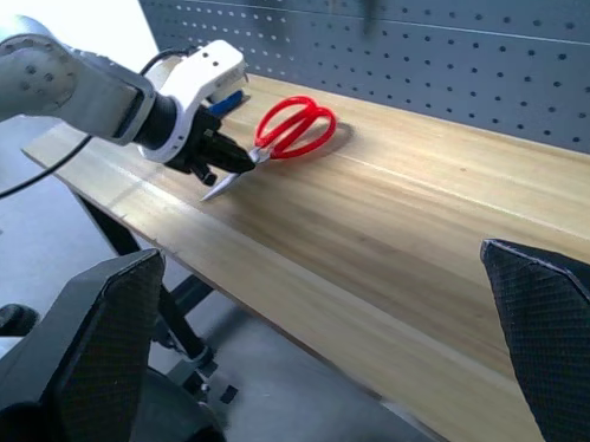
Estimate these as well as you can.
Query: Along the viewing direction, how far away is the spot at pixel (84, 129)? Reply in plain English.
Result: From the lens, the spot at pixel (84, 129) is about 37.5 centimeters away.
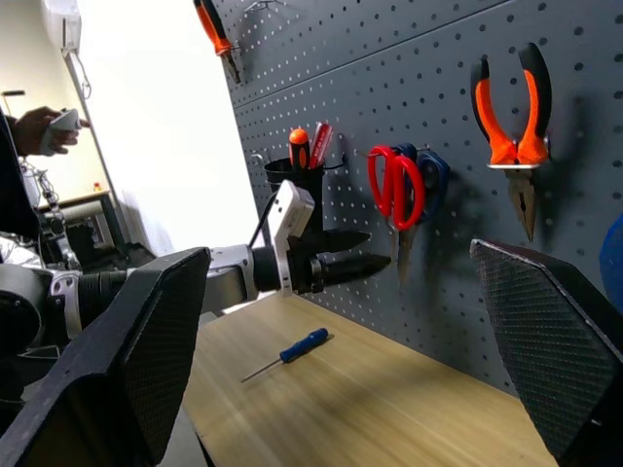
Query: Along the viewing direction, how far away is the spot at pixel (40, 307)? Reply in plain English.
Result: From the lens, the spot at pixel (40, 307) is about 32.4 centimeters away.
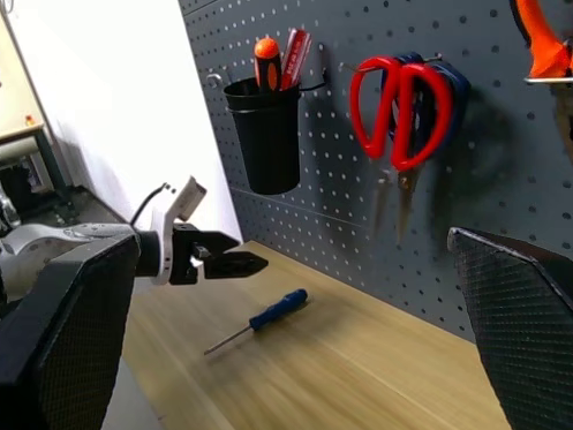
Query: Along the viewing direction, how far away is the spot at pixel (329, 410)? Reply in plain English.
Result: From the lens, the spot at pixel (329, 410) is about 42.7 centimeters away.
